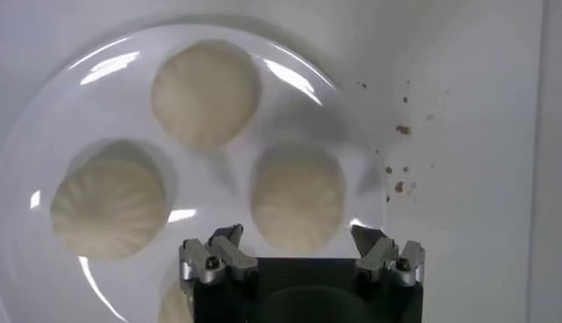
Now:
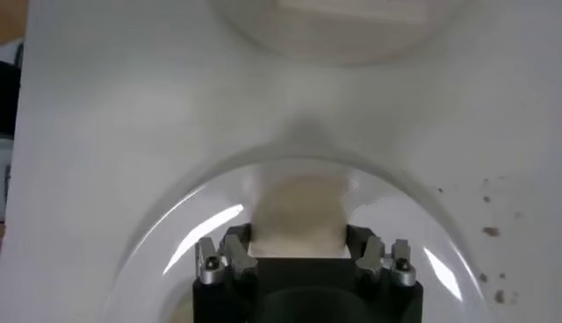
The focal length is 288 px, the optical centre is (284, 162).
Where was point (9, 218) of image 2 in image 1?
out of view
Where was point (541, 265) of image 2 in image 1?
[441, 165]
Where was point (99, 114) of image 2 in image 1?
out of view
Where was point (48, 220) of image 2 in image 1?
out of view
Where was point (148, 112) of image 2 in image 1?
out of view
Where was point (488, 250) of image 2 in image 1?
[399, 147]
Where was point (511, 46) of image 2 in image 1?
out of view
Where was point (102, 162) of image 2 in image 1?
out of view
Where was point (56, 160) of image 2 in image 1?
out of view
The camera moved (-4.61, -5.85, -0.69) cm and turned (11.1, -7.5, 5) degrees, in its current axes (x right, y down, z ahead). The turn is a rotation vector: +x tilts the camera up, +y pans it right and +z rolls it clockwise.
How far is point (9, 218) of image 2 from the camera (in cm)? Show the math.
Same point in image 1: out of view, so can't triangulate
Depth by eye ~ 27.7 cm
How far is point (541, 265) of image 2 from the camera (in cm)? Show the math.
Same point in image 1: (441, 165)
Lens distortion: small
With the camera's turn undone = (441, 165) rotated by (-11.1, 7.5, -5) degrees = (500, 207)
Disparity in y = 207 - 265 = -58 px
Pixels from centre = 207 - 162 = 45 px
Depth = (focal length * move down - pixels from centre * move ahead) / disparity = (288 * (-5.85) - 45 * (-0.69)) / (-58) = (-1684.8 - (-31.05)) / (-58) = -1653.75 / (-58) = 28.5 cm
